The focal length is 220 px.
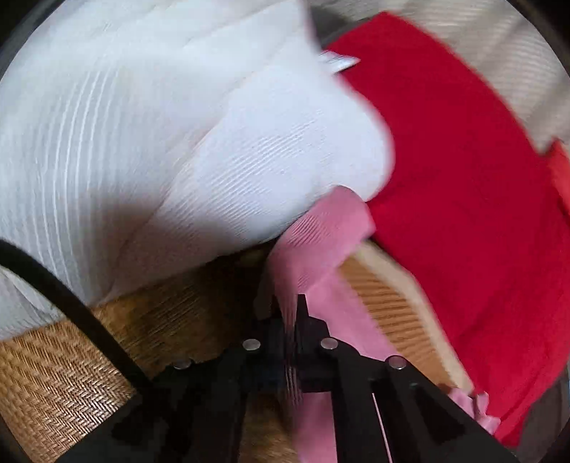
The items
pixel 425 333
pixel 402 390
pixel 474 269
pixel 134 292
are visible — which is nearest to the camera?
pixel 402 390

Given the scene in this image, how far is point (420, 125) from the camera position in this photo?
263mm

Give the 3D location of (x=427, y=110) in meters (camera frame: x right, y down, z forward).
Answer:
(0.228, -0.200, 0.264)

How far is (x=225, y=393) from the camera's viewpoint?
0.050m

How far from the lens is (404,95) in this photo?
0.273 metres

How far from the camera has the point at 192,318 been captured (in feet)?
0.355

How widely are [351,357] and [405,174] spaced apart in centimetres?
26.1

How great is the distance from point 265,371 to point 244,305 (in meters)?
0.064

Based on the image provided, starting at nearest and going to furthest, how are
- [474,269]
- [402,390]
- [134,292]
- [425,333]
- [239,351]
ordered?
[402,390], [239,351], [134,292], [425,333], [474,269]

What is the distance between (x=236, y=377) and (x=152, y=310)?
0.069m

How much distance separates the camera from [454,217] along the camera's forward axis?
0.246 m

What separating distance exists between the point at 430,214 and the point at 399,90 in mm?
213

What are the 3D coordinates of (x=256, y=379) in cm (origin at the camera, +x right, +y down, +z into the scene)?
(-1.1, 5.4, 6.8)

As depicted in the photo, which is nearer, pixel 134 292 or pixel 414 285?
pixel 134 292

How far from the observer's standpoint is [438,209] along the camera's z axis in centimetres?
24.9

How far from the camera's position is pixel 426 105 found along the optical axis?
0.868ft

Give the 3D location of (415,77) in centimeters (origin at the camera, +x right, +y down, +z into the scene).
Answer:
(23.0, -27.9, 27.0)

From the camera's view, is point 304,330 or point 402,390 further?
point 304,330

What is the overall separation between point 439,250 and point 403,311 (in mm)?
119

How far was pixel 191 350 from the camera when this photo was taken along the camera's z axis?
9.7 cm

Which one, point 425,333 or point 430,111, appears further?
point 430,111

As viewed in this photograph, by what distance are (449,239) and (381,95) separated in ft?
0.795

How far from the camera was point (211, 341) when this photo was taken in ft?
0.348
